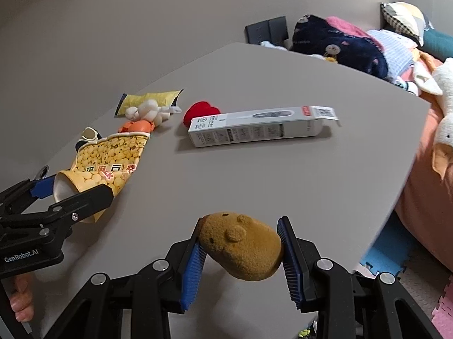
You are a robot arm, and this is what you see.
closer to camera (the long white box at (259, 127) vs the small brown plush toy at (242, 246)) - the small brown plush toy
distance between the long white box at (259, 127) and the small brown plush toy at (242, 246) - 15.8 cm
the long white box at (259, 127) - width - 3.5 cm
